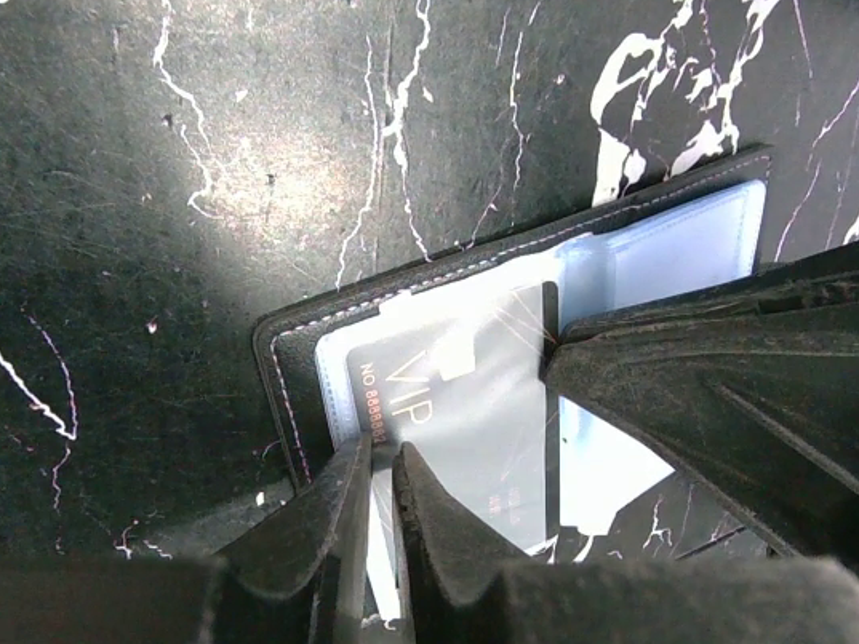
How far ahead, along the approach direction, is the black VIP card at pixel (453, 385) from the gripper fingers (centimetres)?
Close to 1.7 centimetres.
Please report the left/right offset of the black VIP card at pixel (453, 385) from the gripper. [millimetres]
Looks like 18 millimetres right.
